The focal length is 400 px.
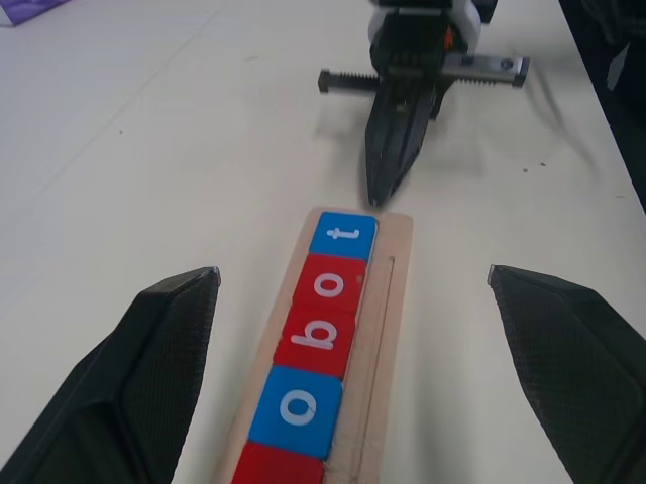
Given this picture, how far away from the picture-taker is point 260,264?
22.8 cm

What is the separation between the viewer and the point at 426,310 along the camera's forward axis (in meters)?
0.20

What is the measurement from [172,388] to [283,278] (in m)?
0.15

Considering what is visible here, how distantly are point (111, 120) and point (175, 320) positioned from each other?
1.165 feet

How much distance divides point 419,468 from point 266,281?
11.7 centimetres

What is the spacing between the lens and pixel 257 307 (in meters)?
0.21

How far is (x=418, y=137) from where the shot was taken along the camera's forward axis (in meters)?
0.22

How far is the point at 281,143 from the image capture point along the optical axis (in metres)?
0.30

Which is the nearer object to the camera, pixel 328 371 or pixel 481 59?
pixel 328 371

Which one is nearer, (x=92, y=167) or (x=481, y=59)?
(x=481, y=59)

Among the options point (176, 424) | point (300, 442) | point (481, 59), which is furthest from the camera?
point (481, 59)

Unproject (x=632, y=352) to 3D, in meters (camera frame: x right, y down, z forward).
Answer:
(0.049, 0.017, 0.062)

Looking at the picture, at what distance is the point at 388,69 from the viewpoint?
0.22 m

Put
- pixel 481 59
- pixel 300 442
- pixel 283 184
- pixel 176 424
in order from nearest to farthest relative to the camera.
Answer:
pixel 176 424, pixel 300 442, pixel 481 59, pixel 283 184

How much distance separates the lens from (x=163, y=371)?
6.9cm

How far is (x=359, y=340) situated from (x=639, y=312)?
0.13 meters

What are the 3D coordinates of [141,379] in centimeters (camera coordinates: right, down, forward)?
(-2.9, 2.2, 6.3)

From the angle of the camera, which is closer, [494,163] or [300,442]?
[300,442]

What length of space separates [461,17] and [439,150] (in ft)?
0.28

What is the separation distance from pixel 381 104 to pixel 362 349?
0.14 m

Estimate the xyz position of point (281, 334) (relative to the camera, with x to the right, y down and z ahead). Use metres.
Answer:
(-0.021, 0.044, 0.195)

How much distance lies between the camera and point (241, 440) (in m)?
0.17

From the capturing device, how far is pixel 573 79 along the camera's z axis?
313mm
